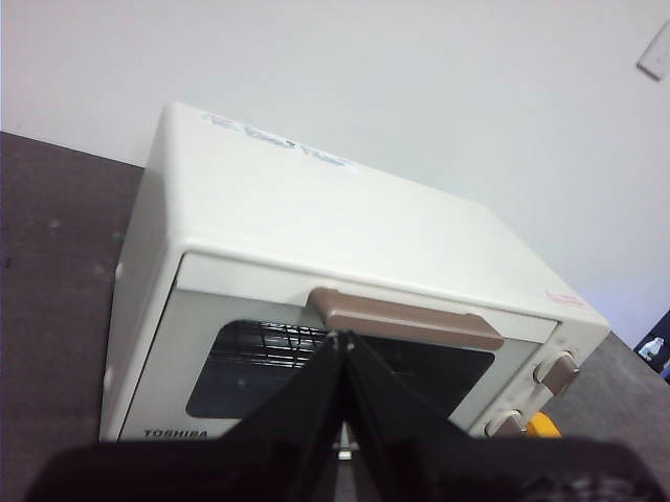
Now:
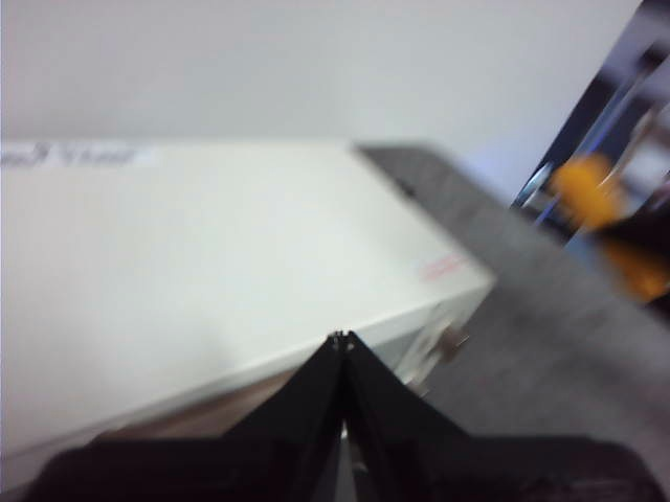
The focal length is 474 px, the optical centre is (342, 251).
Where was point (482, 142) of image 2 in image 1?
[593, 288]
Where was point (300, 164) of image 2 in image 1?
[453, 208]
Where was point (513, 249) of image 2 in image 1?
[619, 379]
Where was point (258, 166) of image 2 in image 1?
[423, 198]
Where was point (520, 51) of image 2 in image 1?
[644, 210]
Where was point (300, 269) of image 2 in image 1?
[455, 256]
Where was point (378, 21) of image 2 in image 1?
[517, 151]
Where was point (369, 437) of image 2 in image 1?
on the gripper
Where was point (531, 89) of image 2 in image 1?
[650, 249]
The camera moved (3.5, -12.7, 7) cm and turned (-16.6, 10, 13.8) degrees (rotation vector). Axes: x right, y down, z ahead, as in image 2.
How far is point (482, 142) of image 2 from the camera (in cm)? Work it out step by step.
Match in image 1: (593, 288)
Lens distortion: small
Without the rotation = (593, 288) rotated by (16.6, -10, -13.8) degrees = (487, 103)
Parallax in y = 103 − 142 = -39 px
Pixels from centre = 103 − 251 = -148 px
Depth = (focal length × move down − pixels from centre × move ahead) / parallax = (474 × (-12.7) − (-148) × 7) / (-39) = (-6019.8 − (-1036)) / (-39) = -4983.8 / (-39) = 127.8 cm
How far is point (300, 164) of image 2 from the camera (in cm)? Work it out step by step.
Match in image 1: (453, 208)
Lens distortion: small
Without the rotation = (453, 208) rotated by (16.6, -10, -13.8) degrees = (343, 48)
Parallax in y = 48 − 164 = -116 px
Pixels from centre = 48 − 251 = -203 px
Depth = (focal length × move down − pixels from centre × move ahead) / parallax = (474 × (-12.7) − (-203) × 7) / (-116) = (-6019.8 − (-1421)) / (-116) = -4598.8 / (-116) = 39.6 cm
